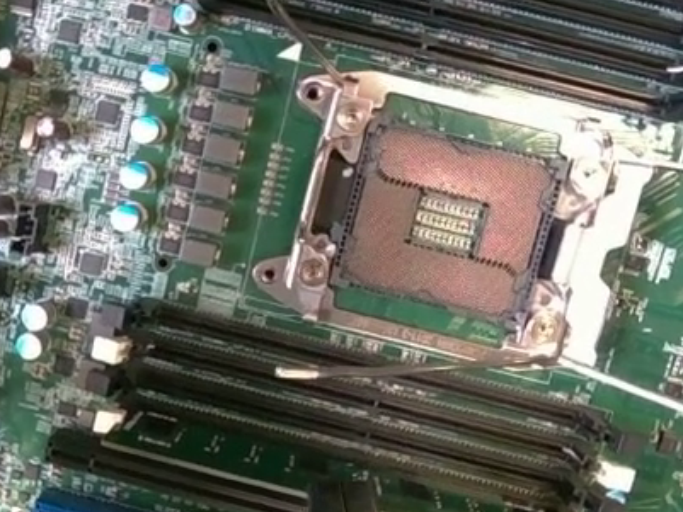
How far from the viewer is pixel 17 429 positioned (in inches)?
8.12

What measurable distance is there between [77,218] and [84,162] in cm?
1.7

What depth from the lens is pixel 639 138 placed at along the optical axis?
0.665 feet

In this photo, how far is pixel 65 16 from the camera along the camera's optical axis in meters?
0.19

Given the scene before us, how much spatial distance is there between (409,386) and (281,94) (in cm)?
9.7

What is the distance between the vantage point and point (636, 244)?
0.679 feet

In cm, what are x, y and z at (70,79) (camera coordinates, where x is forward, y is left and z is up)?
(19.5, 8.2, 5.4)

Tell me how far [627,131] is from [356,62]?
82 mm

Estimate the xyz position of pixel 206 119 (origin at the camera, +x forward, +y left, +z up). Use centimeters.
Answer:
(19.7, 4.0, 4.1)

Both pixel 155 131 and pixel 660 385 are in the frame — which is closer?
pixel 155 131

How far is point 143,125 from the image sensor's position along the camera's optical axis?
0.19 meters

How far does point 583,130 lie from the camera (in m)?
0.20

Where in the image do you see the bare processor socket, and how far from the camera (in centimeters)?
[438, 218], 20.3 centimeters

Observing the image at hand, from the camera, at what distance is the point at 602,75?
0.20 metres

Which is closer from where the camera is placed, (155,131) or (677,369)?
(155,131)

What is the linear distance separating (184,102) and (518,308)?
0.384 ft

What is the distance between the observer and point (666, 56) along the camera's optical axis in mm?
197
